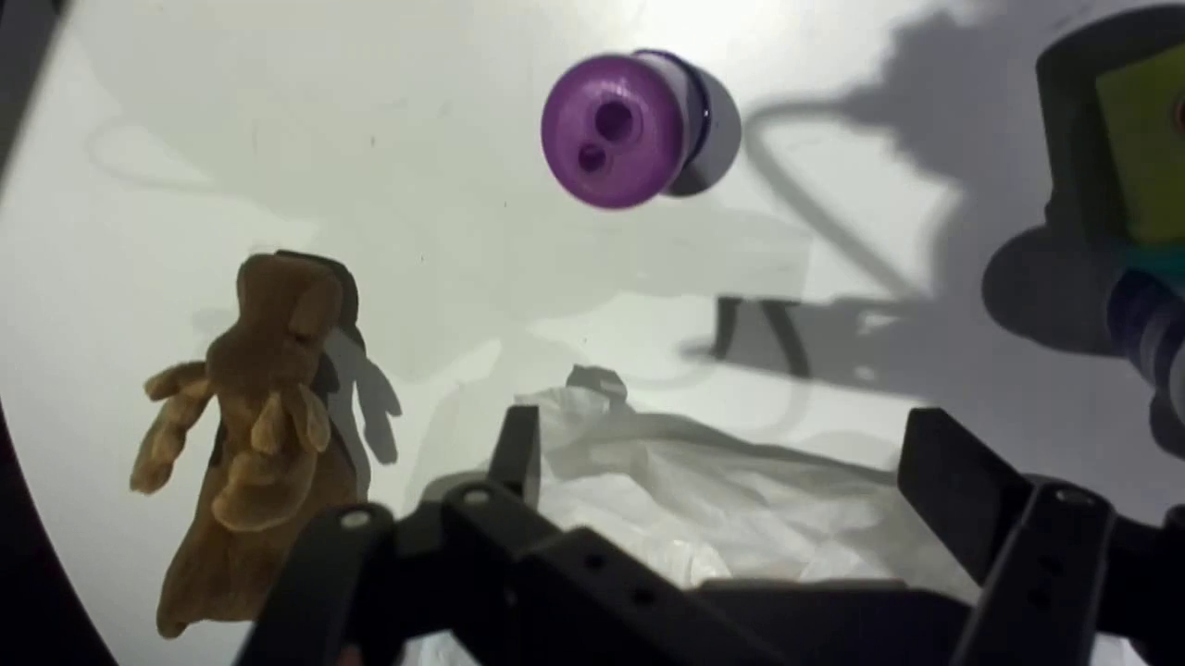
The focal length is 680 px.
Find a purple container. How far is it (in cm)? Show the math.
Pixel: (623, 132)
Edges: (617, 54), (634, 204)
Apparent span = sqrt((634 - 617)^2 + (204 - 54)^2) = 151 px
Real span: about 4.3 cm
Distance = focal length * real span / apparent span = 680 * 4.3 / 151 = 19.4 cm
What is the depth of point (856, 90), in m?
0.229
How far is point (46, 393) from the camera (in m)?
0.455
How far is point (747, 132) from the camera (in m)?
0.245
